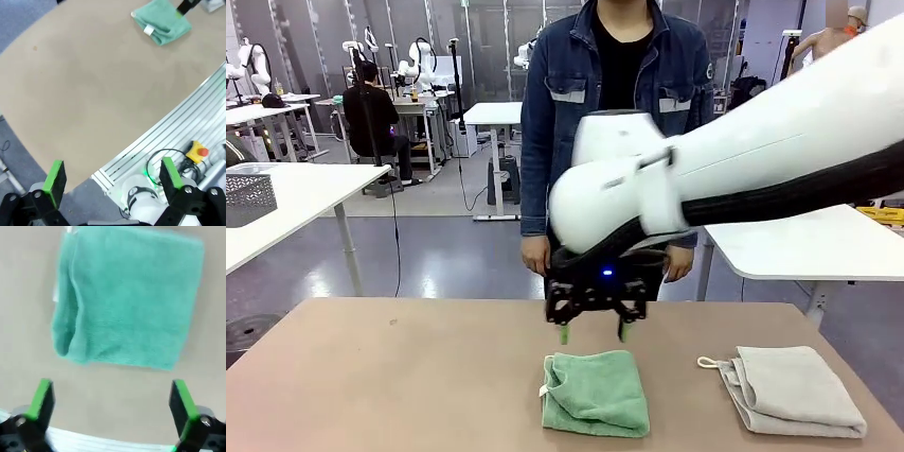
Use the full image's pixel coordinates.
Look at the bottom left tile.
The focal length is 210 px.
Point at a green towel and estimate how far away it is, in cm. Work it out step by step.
Pixel: (129, 291)
Edges: (55, 283), (192, 309)
Span in pixels = √((192 - 55)² + (309 - 283)²) = 139 px
Actual span ≈ 18.0 cm
Distance from the camera = focal length × actual span / span in pixels = 210 × 18.0 / 139 = 27.2 cm
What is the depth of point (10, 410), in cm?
36.8
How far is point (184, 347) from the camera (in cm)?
29.5
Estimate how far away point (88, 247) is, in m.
0.246
